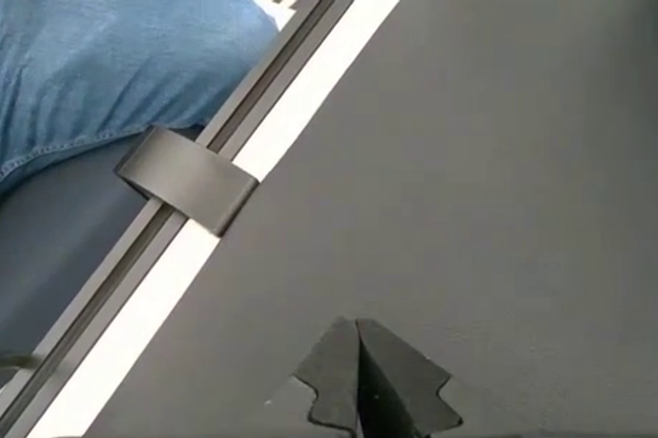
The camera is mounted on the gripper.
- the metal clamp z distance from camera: 167mm
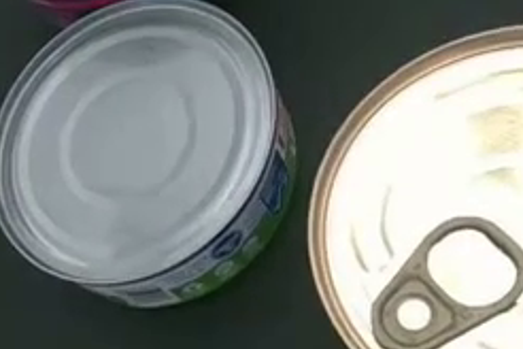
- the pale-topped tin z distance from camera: 184mm
